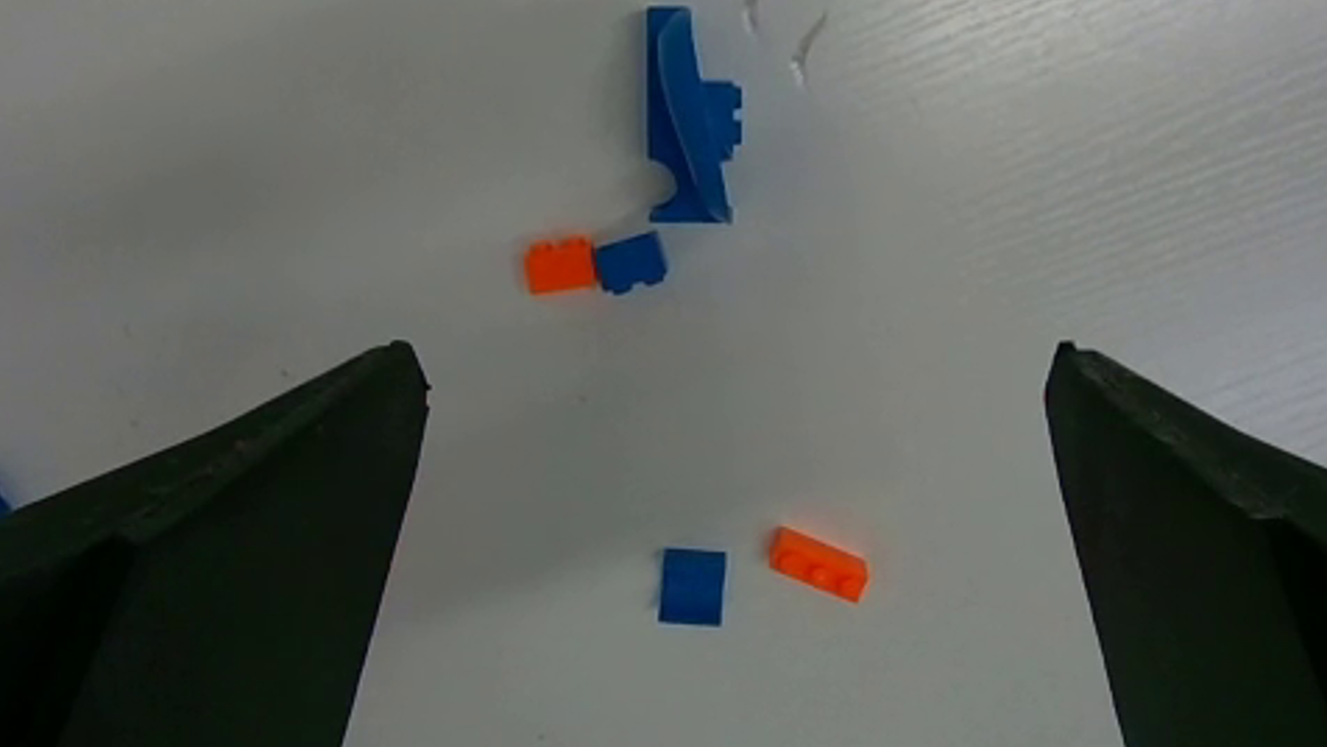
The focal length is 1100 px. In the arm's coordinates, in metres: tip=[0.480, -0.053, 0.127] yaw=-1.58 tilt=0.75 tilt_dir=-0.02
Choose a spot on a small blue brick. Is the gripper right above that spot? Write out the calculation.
Small blue brick: pixel (692, 589)
Where the gripper would land: (746, 257)
Error right in the image ≈ -0.015 m
Error up in the image ≈ -0.083 m
Image right, in the arm's axes = (cos(yaw), sin(yaw)) = (cos(-1.58), sin(-1.58)) = (-0.009, -1.000)
Image up, in the arm's axes = (-sin(yaw), cos(yaw)) = (1.000, -0.009)
Move = error right × image right + error up × image up = -0.015 × (-0.009, -1.000) + (-0.083) × (1.000, -0.009) = (-0.083, 0.016) m
Target = tip + move = (0.480, -0.053) + (-0.083, 0.016) = (0.397, -0.037) m
Distance to move = √((-0.083)² + 0.016²) = 0.085 m
Lined up (within 0.02 m)? 0.085 ≥ 0.02, so no
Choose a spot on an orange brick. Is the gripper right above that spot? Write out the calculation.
Orange brick: pixel (809, 561)
Where the gripper would land: (746, 257)
Error right in the image ≈ 0.015 m
Error up in the image ≈ -0.077 m
Image right, in the arm's axes = (cos(yaw), sin(yaw)) = (cos(-1.58), sin(-1.58)) = (-0.009, -1.000)
Image up, in the arm's axes = (-sin(yaw), cos(yaw)) = (1.000, -0.009)
Move = error right × image right + error up × image up = 0.015 × (-0.009, -1.000) + (-0.077) × (1.000, -0.009) = (-0.077, -0.014) m
Target = tip + move = (0.480, -0.053) + (-0.077, -0.014) = (0.403, -0.067) m
Distance to move = √((-0.077)² + (-0.014)²) = 0.078 m
Lined up (within 0.02 m)? 0.078 ≥ 0.02, so no
